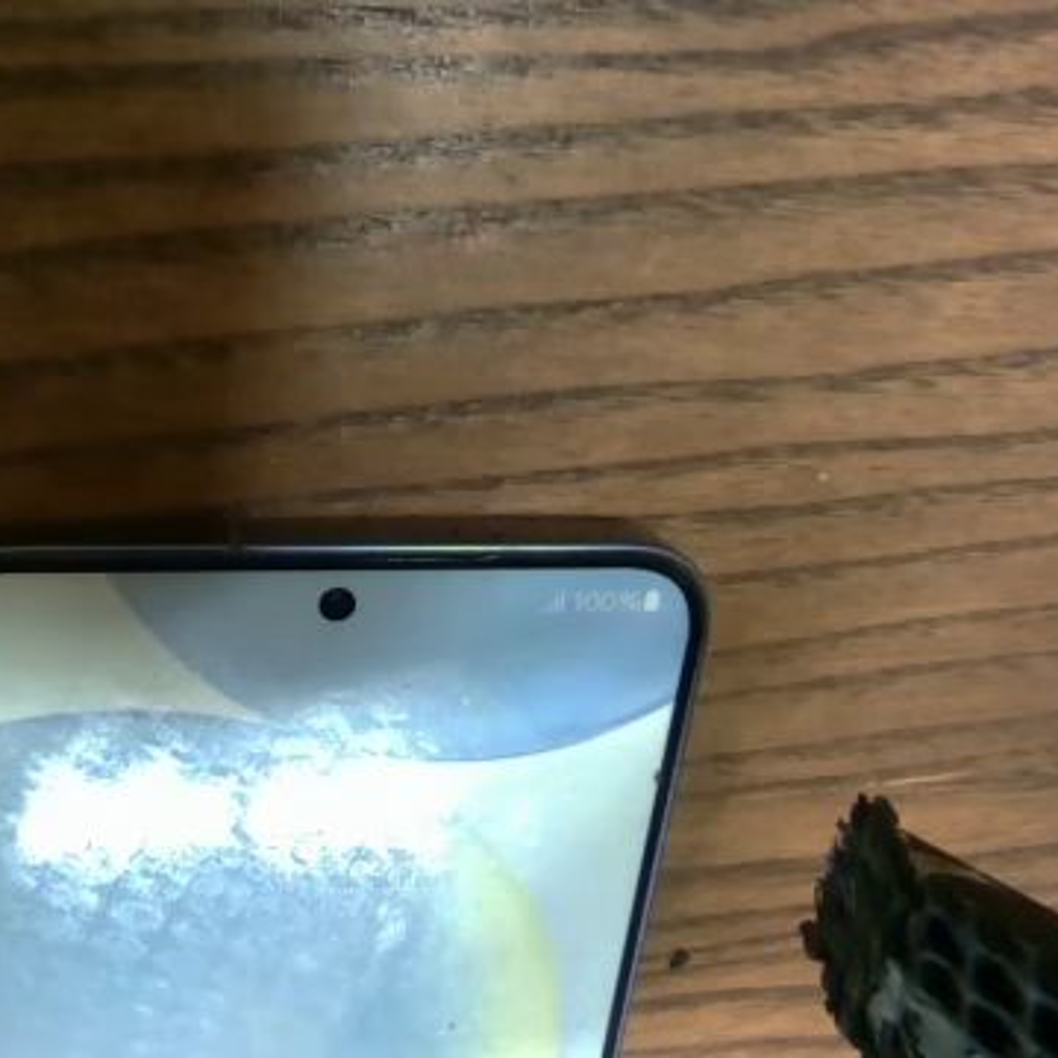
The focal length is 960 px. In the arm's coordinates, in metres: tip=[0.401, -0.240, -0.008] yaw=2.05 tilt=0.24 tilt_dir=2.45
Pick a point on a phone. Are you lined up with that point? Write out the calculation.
Phone: at (292, 762)
Going straight down, the gripper lands at: (378, 859)
Gap right in the image ≈ -0.008 m
Gap up in the image ≈ 0.013 m
Image right, in the arm's axes = (cos(yaw), sin(yaw)) = (cos(2.05), sin(2.05)) = (-0.461, 0.887)
Image up, in the arm's axes = (-sin(yaw), cos(yaw)) = (-0.887, -0.461)
Move = gap right × image right + gap up × image up = -0.008 × (-0.461, 0.887) + 0.013 × (-0.887, -0.461) = (-0.008, -0.013) m
Goal = tip + move = (0.401, -0.240) + (-0.008, -0.013) = (0.393, -0.253) m
Distance to move = √((-0.008)² + (-0.013)²) = 0.015 m
Lined up (within 0.02 m)? 0.015 < 0.02, so yes
